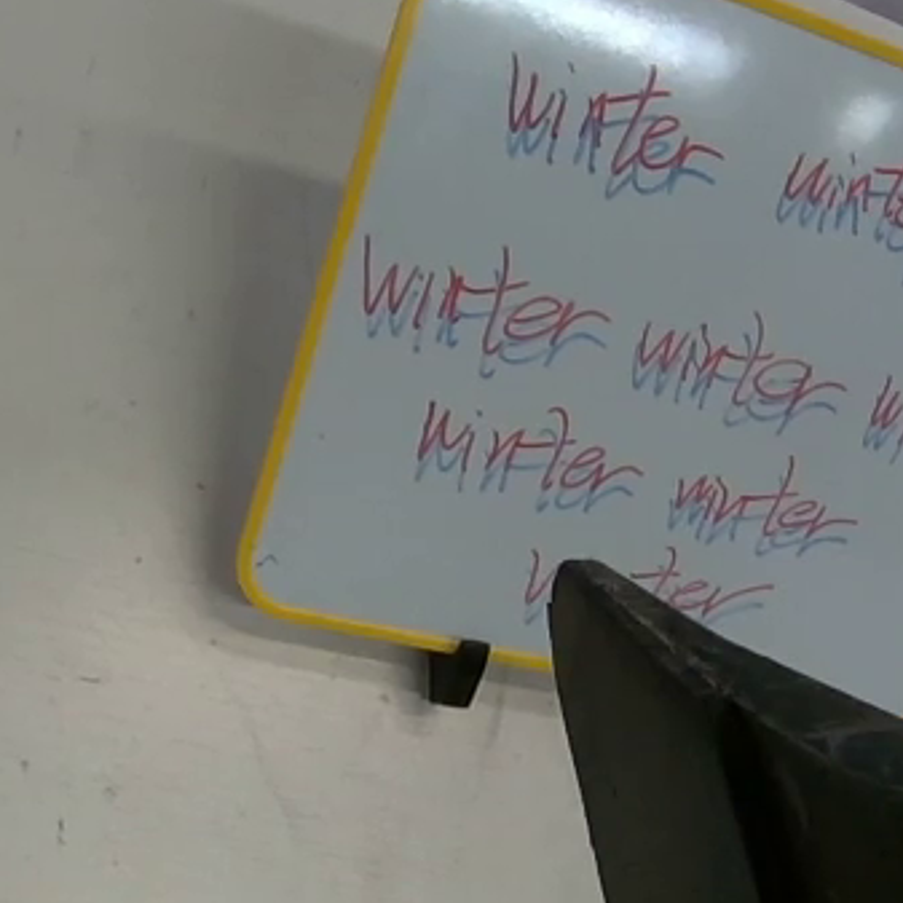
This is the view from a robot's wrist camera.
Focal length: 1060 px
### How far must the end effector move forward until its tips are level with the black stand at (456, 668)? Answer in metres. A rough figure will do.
That'd be 0.13 metres.

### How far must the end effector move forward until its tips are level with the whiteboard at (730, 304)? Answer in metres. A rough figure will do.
That'd be 0.23 metres.

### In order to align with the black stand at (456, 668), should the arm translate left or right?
The black stand at (456, 668)? right.

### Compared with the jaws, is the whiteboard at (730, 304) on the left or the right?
Right for the whiteboard at (730, 304).

